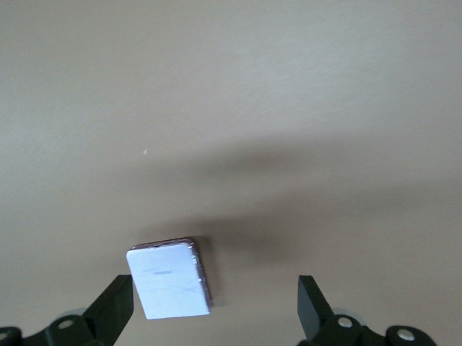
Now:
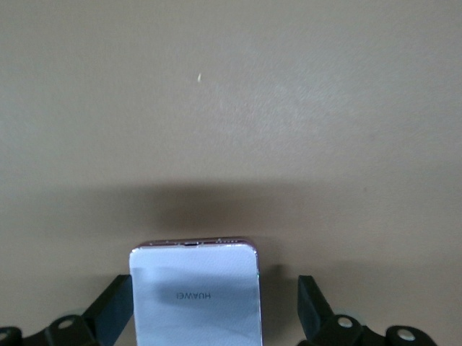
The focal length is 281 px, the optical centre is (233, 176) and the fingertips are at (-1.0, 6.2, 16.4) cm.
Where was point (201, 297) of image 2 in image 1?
[166, 272]
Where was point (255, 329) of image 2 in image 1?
[198, 286]
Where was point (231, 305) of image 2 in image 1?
[183, 276]
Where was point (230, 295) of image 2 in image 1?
[181, 270]
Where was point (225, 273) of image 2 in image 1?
[176, 259]
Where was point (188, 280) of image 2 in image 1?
[158, 265]
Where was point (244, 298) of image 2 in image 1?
[189, 271]
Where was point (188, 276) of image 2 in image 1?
[158, 262]
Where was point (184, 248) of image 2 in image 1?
[153, 248]
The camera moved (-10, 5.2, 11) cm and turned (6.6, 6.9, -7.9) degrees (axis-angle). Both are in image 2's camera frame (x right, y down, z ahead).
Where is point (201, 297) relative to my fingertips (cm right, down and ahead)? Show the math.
Match in image 1: (166, 272)
Lens distortion: small
Corrected for the turn = (166, 272) rotated by (-6.6, -6.9, 7.9) degrees = (109, 301)
Disparity in x = 109 − 201 = -92 px
Pixels from centre = 109 − 233 = -124 px
Depth = (focal length × move right − pixels from centre × move ahead) ÷ disparity = (281 × (-10) − (-124) × 11) ÷ (-92) = (-2810 − (-1364)) ÷ (-92) = -1446 ÷ (-92) = 15.7 cm
Right of the camera = (x − centre x) × depth ÷ focal length = (201 − 233) × 15.7 ÷ 281 = -1.8 cm
Down from the camera = (y − centre y) × depth ÷ focal length = (297 − 176) × 15.7 ÷ 281 = 6.8 cm
From the fingertips = (right, down, depth) − fingertips = (-1.8, 6.8, 15.7) − (-1.0, 6.2, 16.4) = (-0.8, 0.6, -0.7) cm
Is that point where the fingertips would close? yes
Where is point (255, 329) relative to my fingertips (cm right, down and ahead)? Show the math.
Match in image 1: (198, 286)
Lens distortion: small
Corrected for the turn = (198, 286) rotated by (-6.6, -6.9, 7.9) degrees = (142, 320)
Disparity in x = 142 − 255 = -113 px
Pixels from centre = 142 − 233 = -91 px
Depth = (focal length × move right − pixels from centre × move ahead) ÷ disparity = (281 × (-10) − (-91) × 11) ÷ (-113) = (-2810 − (-1001)) ÷ (-113) = -1809 ÷ (-113) = 16.0 cm
Right of the camera = (x − centre x) × depth ÷ focal length = (255 − 233) × 16.0 ÷ 281 = 1.3 cm
Down from the camera = (y − centre y) × depth ÷ focal length = (329 − 176) × 16.0 ÷ 281 = 8.7 cm
From the fingertips = (right, down, depth) − fingertips = (1.3, 8.7, 16.0) − (-1.0, 6.2, 16.4) = (2.3, 2.5, -0.4) cm
Is that point where the fingertips would close? no
